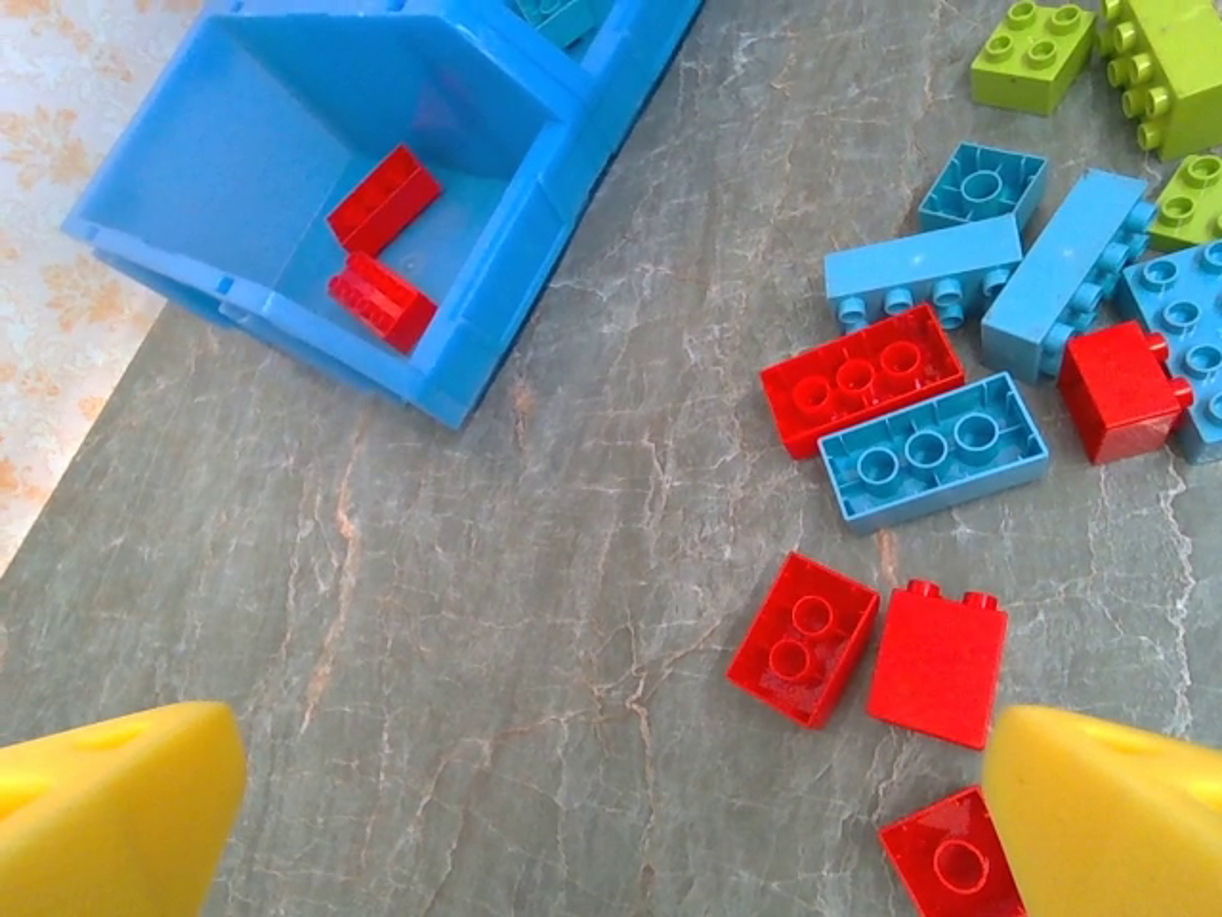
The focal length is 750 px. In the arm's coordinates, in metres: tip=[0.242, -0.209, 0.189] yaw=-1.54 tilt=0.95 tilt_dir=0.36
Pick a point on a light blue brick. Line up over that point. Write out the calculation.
Light blue brick: at (969, 444)
Going straight down, the gripper lands at: (845, 773)
Offset right in the picture ≈ 0.055 m
Offset up in the picture ≈ 0.100 m
Picture right, in the arm's axes = (cos(yaw), sin(yaw)) = (cos(-1.54), sin(-1.54)) = (0.031, -1.000)
Picture up, in the arm's axes = (-sin(yaw), cos(yaw)) = (1.000, 0.031)
Move = offset right × picture right + offset up × picture up = 0.055 × (0.031, -1.000) + 0.100 × (1.000, 0.031) = (0.102, -0.052) m
New position = tip + move = (0.242, -0.209) + (0.102, -0.052) = (0.344, -0.261) m
Length of the move = √(0.102² + (-0.052)²) = 0.114 m
Lined up to begin with (within 0.02 m)? 0.114 ≥ 0.02, so no
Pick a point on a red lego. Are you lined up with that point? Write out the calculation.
Red lego: at (795, 660)
Going straight down, the gripper lands at: (845, 773)
Offset right in the picture ≈ -0.010 m
Offset up in the picture ≈ 0.034 m
Picture right, in the arm's axes = (cos(yaw), sin(yaw)) = (cos(-1.54), sin(-1.54)) = (0.031, -1.000)
Picture up, in the arm's axes = (-sin(yaw), cos(yaw)) = (1.000, 0.031)
Move = offset right × picture right + offset up × picture up = -0.010 × (0.031, -1.000) + 0.034 × (1.000, 0.031) = (0.034, 0.011) m
New position = tip + move = (0.242, -0.209) + (0.034, 0.011) = (0.276, -0.198) m
Length of the move = √(0.034² + 0.011²) = 0.036 m
Lined up (within 0.02 m)? 0.036 ≥ 0.02, so no
